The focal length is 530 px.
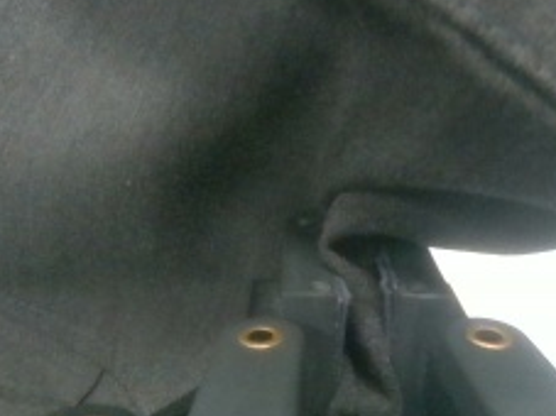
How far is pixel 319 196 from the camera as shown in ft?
0.306

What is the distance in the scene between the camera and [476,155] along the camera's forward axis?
76 mm

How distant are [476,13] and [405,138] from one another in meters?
0.020

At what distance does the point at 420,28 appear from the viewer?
0.229 feet

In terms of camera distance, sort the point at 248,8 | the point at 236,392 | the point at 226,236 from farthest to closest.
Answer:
1. the point at 226,236
2. the point at 248,8
3. the point at 236,392

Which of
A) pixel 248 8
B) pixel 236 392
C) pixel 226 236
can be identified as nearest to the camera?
pixel 236 392

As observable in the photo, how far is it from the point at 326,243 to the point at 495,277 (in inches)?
7.43

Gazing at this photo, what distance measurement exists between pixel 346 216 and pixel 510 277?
193 millimetres

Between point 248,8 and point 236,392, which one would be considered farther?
point 248,8

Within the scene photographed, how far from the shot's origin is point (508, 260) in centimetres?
25.4

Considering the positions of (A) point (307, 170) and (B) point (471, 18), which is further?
(A) point (307, 170)

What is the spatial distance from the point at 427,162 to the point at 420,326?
2.4cm

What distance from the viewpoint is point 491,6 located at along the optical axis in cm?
6.7

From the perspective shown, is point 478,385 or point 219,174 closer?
point 478,385

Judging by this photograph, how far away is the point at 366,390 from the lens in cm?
8.2

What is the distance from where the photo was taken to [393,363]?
0.264 ft

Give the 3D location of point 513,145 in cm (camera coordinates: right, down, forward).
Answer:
(3.3, -0.9, 7.3)

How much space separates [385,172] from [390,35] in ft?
0.067

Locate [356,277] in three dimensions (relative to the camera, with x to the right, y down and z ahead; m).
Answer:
(0.013, 0.011, 0.084)

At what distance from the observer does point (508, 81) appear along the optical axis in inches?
2.68

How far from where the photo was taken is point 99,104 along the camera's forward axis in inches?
3.89

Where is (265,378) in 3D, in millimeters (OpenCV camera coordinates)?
(-1, 20, 63)
